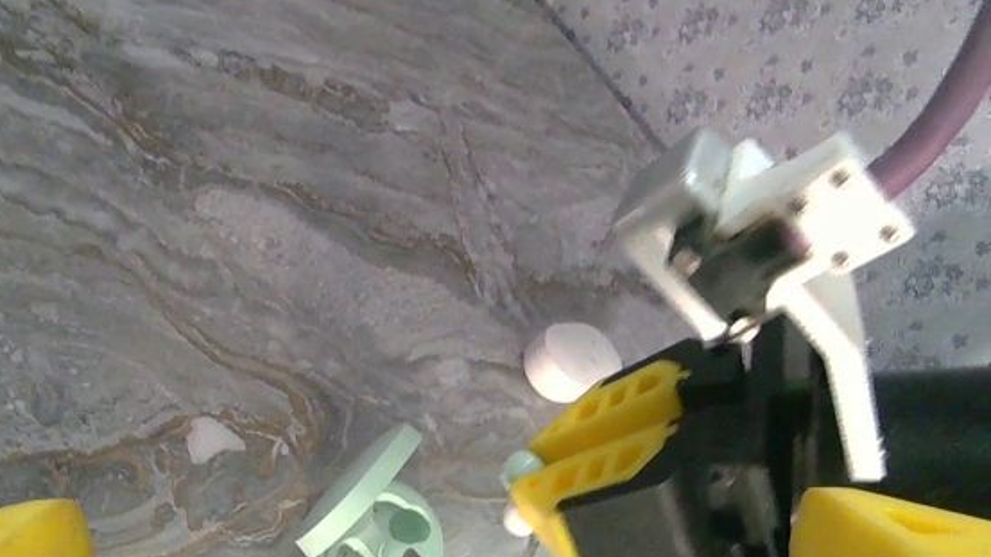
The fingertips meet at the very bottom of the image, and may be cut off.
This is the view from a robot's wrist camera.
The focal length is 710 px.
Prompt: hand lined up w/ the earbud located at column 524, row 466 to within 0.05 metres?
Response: No.

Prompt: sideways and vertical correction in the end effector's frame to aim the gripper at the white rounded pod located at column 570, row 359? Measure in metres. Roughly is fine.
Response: Right 0.07 metres and down 0.13 metres.

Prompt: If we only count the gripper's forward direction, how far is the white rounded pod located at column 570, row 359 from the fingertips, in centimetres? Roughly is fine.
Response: 25 centimetres.

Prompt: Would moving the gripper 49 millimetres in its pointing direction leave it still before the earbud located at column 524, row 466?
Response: Yes.

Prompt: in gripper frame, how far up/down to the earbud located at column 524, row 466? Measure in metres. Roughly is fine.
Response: Down 0.09 metres.

